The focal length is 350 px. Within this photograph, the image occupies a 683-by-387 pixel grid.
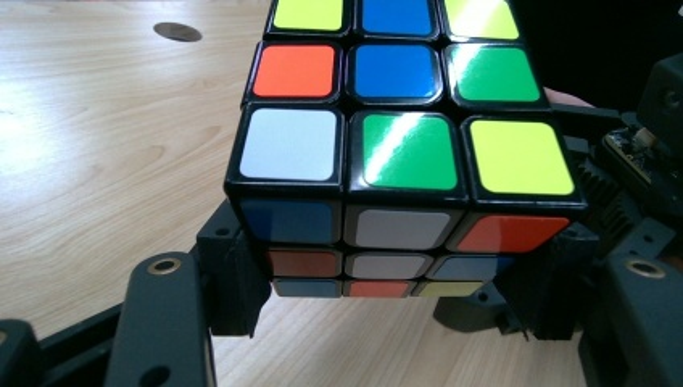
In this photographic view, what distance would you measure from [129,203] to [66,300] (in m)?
0.063

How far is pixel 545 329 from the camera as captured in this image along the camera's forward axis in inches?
2.47

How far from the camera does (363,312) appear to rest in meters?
0.199

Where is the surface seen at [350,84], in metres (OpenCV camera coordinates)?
(0.002, -0.019, 0.060)

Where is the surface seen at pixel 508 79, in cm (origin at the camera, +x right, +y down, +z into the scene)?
(2.9, -2.0, 6.0)

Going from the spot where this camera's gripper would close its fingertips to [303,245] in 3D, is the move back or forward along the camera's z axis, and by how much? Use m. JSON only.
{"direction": "back", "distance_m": 0.048}

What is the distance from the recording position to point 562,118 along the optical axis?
0.160 m

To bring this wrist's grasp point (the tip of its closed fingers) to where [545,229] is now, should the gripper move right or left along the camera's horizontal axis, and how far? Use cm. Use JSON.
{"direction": "right", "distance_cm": 2.2}

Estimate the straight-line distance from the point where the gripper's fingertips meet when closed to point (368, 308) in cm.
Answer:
10.6

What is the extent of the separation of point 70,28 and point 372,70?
0.388 m

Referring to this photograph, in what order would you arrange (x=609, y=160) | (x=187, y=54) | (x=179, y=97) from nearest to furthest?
(x=609, y=160) < (x=179, y=97) < (x=187, y=54)

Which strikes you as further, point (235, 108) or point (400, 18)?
point (235, 108)

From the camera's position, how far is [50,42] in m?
0.295

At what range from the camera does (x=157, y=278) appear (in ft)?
0.200

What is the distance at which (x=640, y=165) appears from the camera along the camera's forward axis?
0.439 ft

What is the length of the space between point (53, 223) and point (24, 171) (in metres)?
0.045

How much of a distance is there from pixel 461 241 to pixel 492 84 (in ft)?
0.090

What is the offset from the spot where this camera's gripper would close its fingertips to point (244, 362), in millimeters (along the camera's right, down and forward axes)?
(-54, 70, 47)

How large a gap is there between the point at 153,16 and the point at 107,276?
0.345 metres

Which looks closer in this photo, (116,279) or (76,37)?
(116,279)

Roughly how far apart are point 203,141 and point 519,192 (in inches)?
9.96

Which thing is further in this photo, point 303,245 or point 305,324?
point 305,324

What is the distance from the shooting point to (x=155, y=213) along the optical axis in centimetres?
20.3

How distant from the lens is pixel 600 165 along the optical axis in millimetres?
149

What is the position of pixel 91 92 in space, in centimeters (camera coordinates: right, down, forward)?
(-19.1, -7.7, 26.4)

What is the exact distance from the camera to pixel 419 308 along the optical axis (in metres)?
0.213

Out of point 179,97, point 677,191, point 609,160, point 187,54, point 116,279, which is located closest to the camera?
point 677,191
